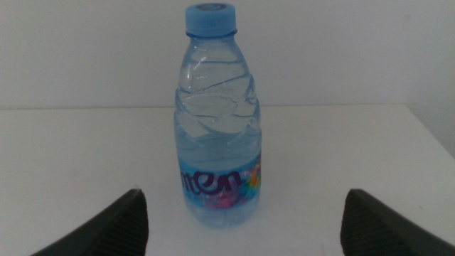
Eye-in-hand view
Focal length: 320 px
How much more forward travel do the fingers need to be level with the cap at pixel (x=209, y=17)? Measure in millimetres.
99 mm
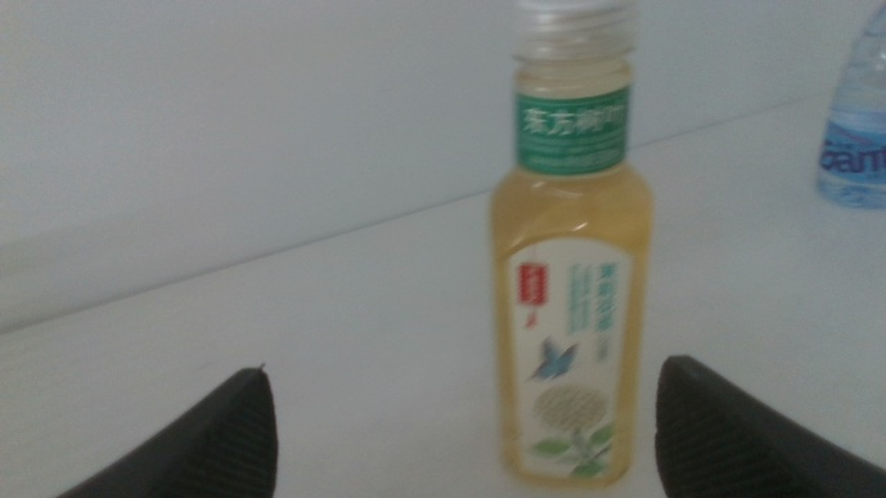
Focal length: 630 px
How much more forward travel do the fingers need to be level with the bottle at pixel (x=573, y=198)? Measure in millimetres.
110 mm
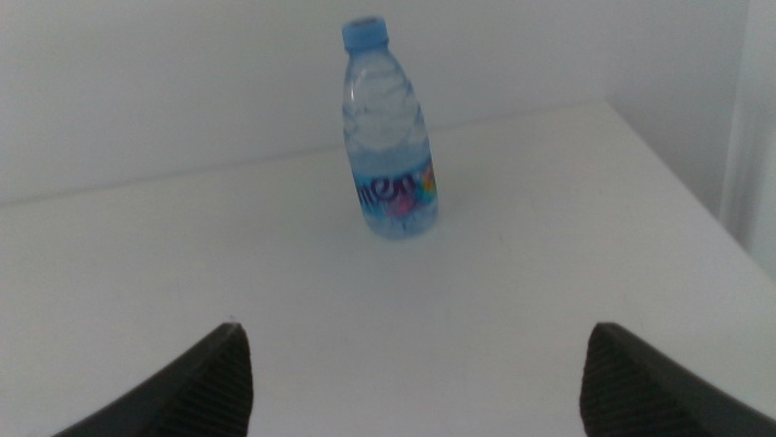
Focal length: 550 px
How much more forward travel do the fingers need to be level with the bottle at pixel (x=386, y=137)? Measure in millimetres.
307 mm
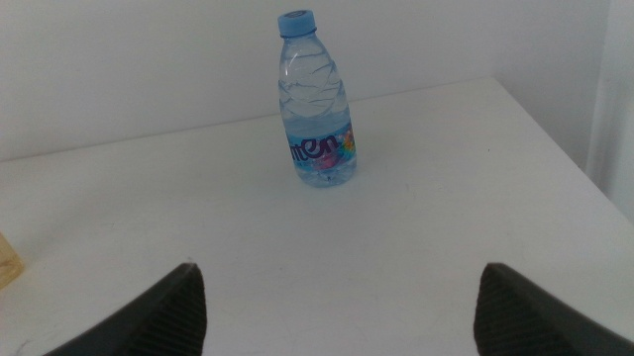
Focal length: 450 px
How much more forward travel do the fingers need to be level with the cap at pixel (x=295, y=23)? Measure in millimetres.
300 mm
